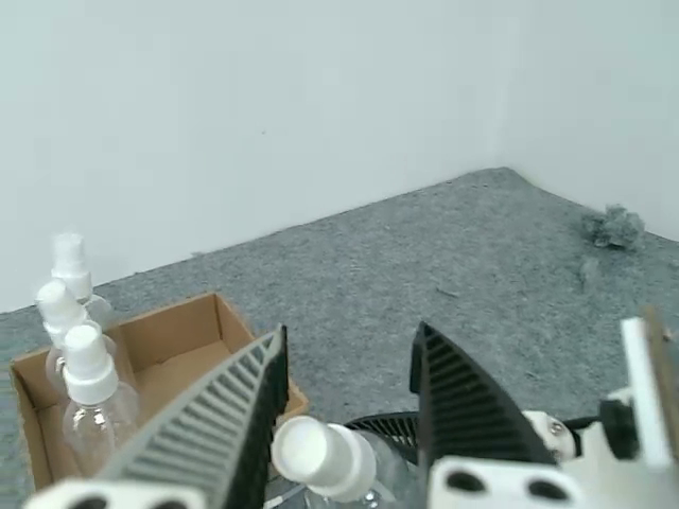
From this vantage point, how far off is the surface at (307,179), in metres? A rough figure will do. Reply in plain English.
The surface at (307,179) sits about 0.59 m away.
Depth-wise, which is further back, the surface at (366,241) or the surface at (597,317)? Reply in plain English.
I think the surface at (366,241).
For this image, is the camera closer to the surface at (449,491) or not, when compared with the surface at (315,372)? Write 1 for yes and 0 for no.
1
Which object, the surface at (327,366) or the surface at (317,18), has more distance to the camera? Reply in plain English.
the surface at (317,18)
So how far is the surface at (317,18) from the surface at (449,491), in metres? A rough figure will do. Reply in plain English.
It comes to 0.51 m.
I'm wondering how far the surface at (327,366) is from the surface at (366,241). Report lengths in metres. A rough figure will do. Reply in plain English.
Roughly 0.20 m in a straight line.
